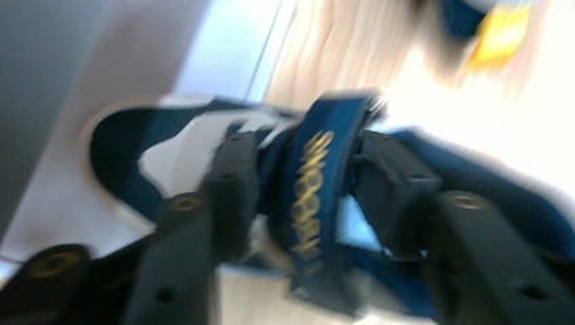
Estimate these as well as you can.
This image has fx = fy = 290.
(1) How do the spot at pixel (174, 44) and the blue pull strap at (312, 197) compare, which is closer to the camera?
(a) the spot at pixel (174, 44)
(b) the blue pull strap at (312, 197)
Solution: b
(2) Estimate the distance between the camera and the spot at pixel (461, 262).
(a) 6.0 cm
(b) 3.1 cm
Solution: a
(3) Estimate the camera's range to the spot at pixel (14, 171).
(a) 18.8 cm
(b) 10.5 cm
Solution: a
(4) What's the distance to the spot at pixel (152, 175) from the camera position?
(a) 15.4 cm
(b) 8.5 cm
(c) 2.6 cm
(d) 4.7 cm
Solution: a
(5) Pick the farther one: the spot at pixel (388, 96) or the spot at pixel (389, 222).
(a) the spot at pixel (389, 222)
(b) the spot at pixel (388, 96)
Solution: b
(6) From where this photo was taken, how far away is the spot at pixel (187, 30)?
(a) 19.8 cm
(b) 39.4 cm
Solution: a
